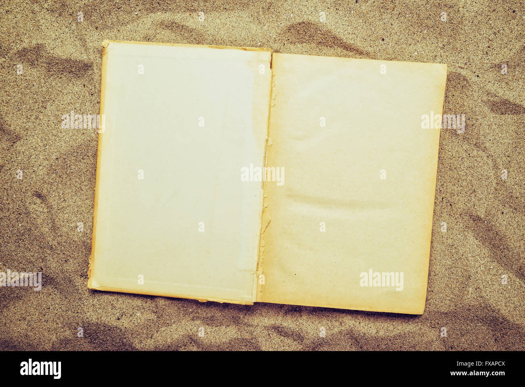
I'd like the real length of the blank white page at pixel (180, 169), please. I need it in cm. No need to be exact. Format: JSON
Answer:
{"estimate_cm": 20}
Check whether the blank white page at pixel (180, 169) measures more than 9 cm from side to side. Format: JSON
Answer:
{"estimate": true}
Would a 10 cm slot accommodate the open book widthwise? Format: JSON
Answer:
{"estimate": false}
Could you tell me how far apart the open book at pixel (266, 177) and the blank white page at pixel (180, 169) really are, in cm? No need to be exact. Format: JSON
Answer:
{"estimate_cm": 7}
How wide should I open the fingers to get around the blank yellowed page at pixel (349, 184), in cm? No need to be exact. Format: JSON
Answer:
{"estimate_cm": 14}
